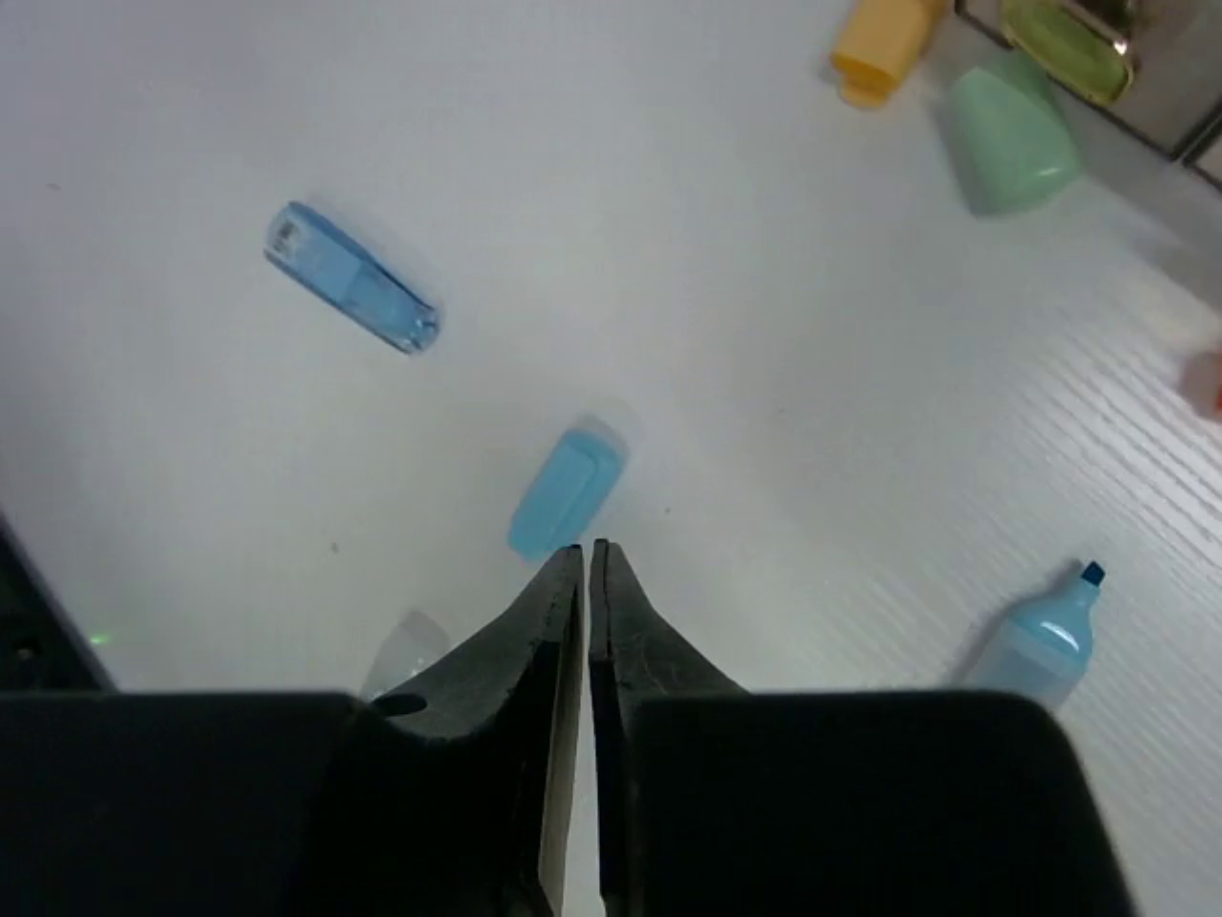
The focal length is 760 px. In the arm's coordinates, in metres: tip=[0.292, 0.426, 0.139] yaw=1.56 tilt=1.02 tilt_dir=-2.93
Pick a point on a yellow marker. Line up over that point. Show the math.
Yellow marker: at (884, 37)
Where the gripper would land: (707, 553)
Offset right in the picture: about 0.063 m
Offset up in the picture: about 0.150 m
Picture right, in the arm's axes = (cos(yaw), sin(yaw)) = (cos(1.56), sin(1.56)) = (0.011, 1.000)
Picture up, in the arm's axes = (-sin(yaw), cos(yaw)) = (-1.000, 0.011)
Move = offset right * picture right + offset up * picture up = 0.063 * (0.011, 1.000) + 0.150 * (-1.000, 0.011) = (-0.149, 0.065) m
Target = tip + move = (0.292, 0.426) + (-0.149, 0.065) = (0.143, 0.491) m
Distance to move = sqrt((-0.149)^2 + 0.065^2) = 0.163 m
Lined up already (within 0.02 m)? 0.163 >= 0.02, so no
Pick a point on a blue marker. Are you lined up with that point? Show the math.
Blue marker: at (1037, 658)
Where the gripper would land: (707, 553)
Offset right in the picture: about 0.094 m
Offset up in the picture: about -0.030 m
Picture right, in the arm's axes = (cos(yaw), sin(yaw)) = (cos(1.56), sin(1.56)) = (0.011, 1.000)
Picture up, in the arm's axes = (-sin(yaw), cos(yaw)) = (-1.000, 0.011)
Move = offset right * picture right + offset up * picture up = 0.094 * (0.011, 1.000) + (-0.030) * (-1.000, 0.011) = (0.031, 0.094) m
Target = tip + move = (0.292, 0.426) + (0.031, 0.094) = (0.323, 0.520) m
Distance to move = sqrt(0.031^2 + 0.094^2) = 0.099 m
Lined up (within 0.02 m)? 0.099 >= 0.02, so no
